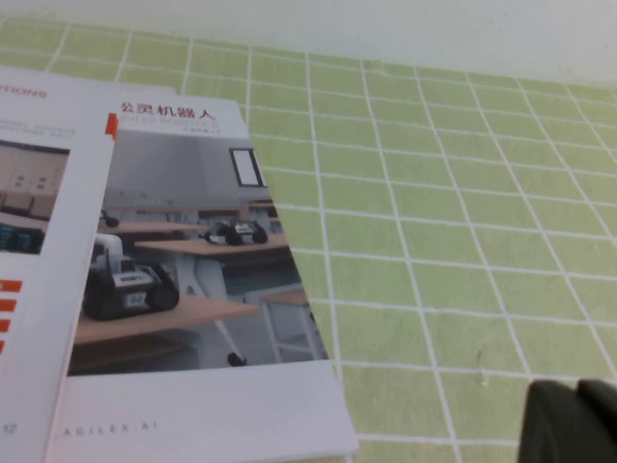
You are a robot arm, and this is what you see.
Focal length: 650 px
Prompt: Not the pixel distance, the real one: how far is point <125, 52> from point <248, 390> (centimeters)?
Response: Estimated: 31.4 cm.

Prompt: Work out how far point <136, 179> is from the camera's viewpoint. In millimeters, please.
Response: Estimated at 374 mm.

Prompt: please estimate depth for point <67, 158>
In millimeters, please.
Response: Point <67, 158> sits about 375 mm away.

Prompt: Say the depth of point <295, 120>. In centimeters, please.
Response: About 45.5 cm from the camera.

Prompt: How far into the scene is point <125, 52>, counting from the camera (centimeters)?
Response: The camera is 49.1 cm from point <125, 52>.

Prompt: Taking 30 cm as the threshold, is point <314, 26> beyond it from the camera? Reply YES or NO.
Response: YES

